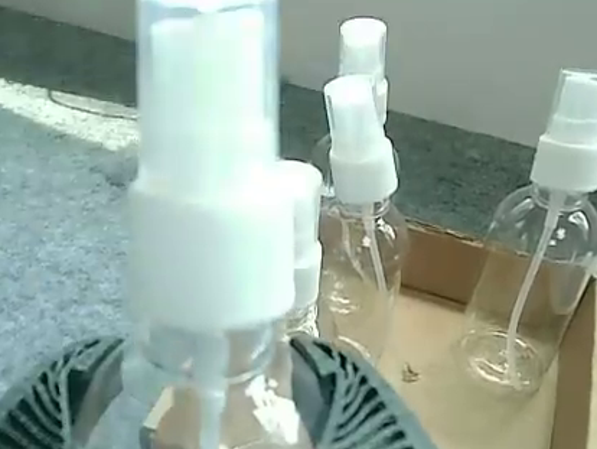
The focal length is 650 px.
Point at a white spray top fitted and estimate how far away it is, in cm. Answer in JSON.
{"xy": [570, 149], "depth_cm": 22.9}
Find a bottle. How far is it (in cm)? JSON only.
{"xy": [544, 233], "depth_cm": 24.8}
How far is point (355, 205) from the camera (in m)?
0.233
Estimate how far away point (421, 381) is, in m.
0.300
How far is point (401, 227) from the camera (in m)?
0.250
